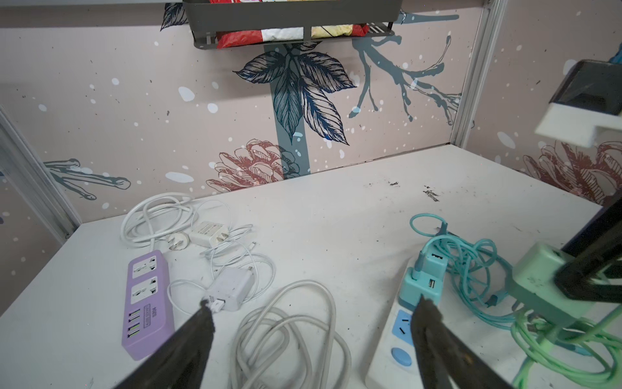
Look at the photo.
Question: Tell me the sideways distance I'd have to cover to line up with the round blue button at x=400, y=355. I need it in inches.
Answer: 3.9 to the right

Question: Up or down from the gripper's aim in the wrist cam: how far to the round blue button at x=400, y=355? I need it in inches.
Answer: 6.6 down

